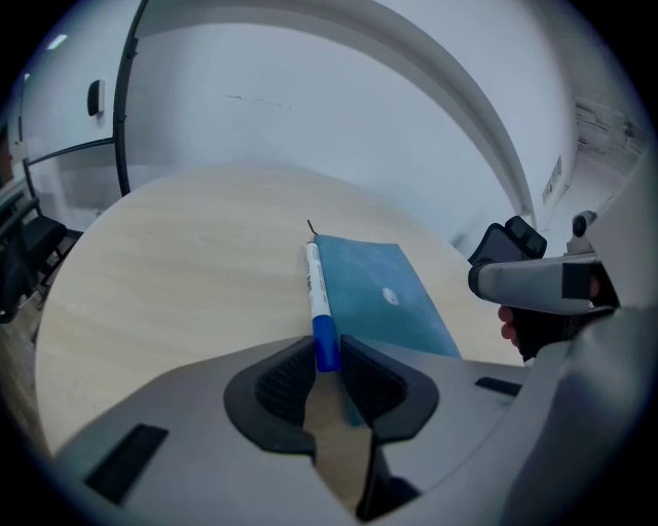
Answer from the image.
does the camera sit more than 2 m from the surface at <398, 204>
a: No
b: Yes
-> a
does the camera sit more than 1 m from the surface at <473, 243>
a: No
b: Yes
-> b
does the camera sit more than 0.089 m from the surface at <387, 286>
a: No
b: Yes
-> b
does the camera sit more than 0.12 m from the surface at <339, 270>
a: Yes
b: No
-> a
